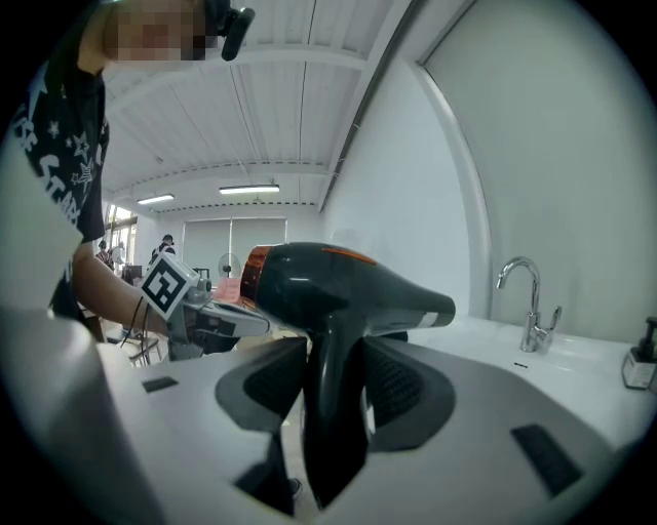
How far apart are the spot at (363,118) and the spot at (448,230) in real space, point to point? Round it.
Estimated: 175 cm.

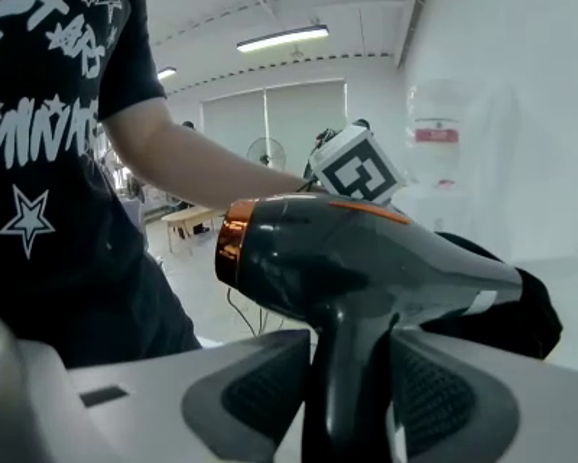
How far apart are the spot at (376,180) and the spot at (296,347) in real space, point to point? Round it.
Estimated: 15 cm.

